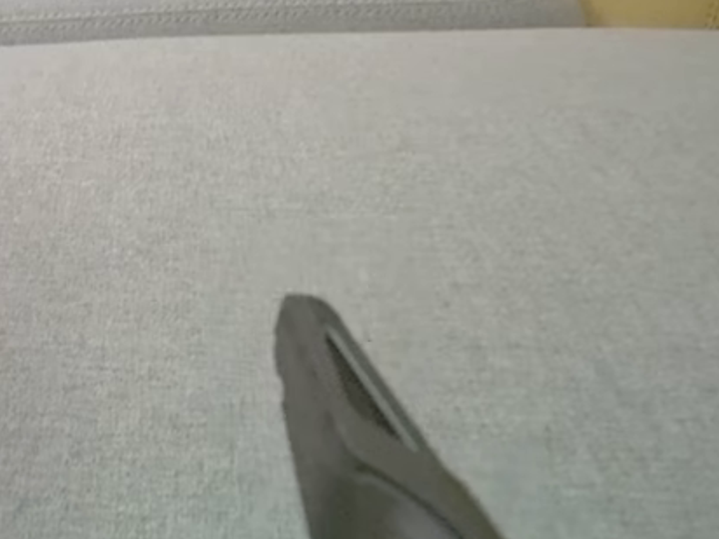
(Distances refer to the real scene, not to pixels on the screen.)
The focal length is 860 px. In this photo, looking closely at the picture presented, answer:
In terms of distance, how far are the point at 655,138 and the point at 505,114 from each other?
51 millimetres

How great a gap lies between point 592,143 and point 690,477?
0.155m

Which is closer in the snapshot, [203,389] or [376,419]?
[376,419]

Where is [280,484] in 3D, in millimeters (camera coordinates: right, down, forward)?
(-18, 49, 199)

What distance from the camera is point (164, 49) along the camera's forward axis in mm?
414

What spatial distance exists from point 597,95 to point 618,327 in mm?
159

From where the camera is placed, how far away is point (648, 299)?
26.9cm

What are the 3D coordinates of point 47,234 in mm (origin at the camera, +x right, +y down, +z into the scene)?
(-95, -11, 256)

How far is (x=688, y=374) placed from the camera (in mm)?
246

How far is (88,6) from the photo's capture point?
1.861 ft

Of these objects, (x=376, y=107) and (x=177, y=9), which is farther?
(x=177, y=9)

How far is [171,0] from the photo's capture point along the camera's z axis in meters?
0.577

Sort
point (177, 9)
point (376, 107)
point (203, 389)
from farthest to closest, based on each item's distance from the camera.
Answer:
point (177, 9) → point (376, 107) → point (203, 389)

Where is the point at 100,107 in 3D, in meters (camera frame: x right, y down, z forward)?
(-0.102, -0.066, 0.336)

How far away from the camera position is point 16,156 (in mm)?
292

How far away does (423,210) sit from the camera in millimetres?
293

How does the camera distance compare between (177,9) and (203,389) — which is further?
(177,9)

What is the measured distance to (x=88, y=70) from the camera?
0.375 m

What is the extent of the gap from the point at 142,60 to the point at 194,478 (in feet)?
0.835

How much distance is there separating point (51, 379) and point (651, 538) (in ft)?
0.453

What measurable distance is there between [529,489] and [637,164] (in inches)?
6.30

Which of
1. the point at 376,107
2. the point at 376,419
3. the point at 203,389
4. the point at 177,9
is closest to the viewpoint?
the point at 376,419

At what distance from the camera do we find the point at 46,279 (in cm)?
23.9
